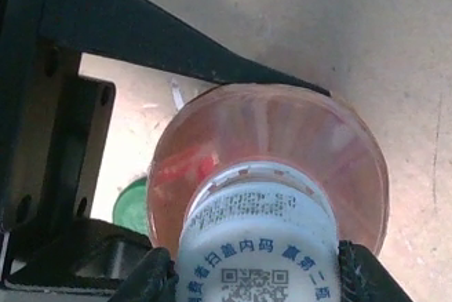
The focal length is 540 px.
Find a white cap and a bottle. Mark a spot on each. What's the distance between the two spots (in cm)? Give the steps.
White cap: pixel (258, 265), depth: about 9.1 cm
Bottle: pixel (268, 173), depth: about 10.4 cm
Difference in the image plane: about 1.4 cm
Depth difference = 10.4 - 9.1 = 1.3 cm
Straight-line distance = sqrt(difference in the image plane^2 + depth difference^2) = sqrt(1.4^2 + 1.3^2) = 1.9 cm
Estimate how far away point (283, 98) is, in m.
0.138
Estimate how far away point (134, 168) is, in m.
0.288
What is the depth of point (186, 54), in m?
0.140
